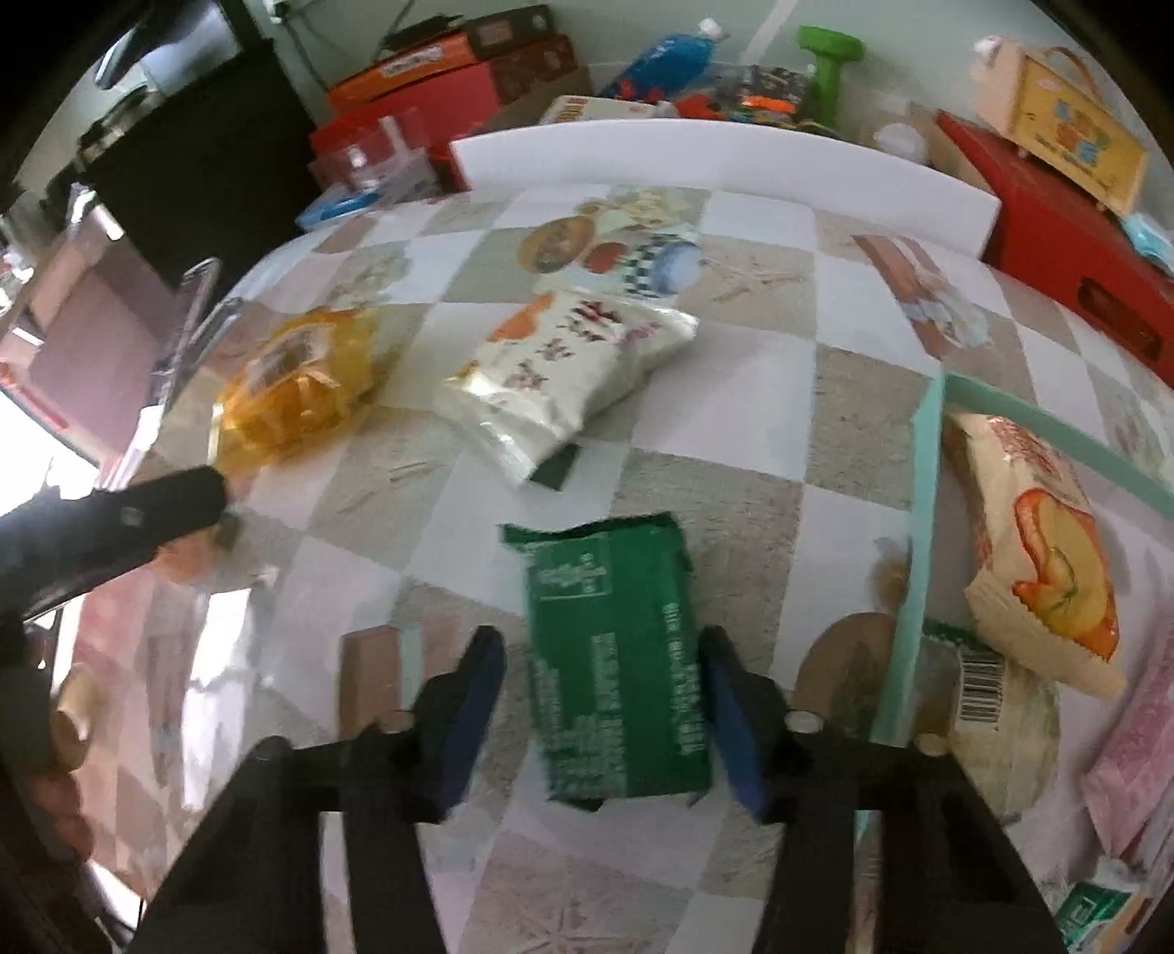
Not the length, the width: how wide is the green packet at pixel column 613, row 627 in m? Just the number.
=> 0.040
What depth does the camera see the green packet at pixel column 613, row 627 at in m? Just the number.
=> 0.105
